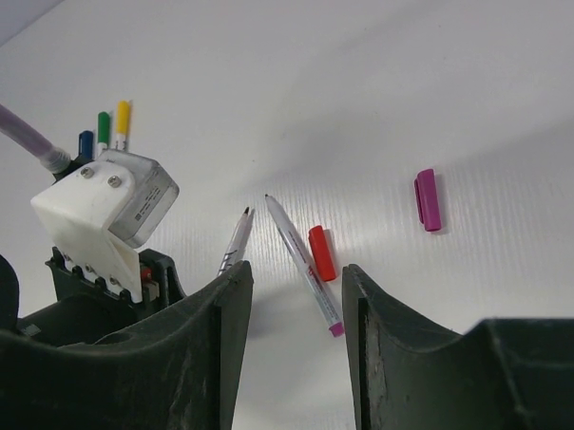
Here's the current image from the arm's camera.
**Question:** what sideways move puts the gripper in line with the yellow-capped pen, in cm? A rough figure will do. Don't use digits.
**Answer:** Twenty-two centimetres to the left

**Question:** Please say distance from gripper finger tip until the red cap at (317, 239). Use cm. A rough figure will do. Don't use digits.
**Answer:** Thirteen centimetres

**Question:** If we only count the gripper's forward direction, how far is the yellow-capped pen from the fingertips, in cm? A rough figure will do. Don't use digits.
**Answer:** Thirty centimetres

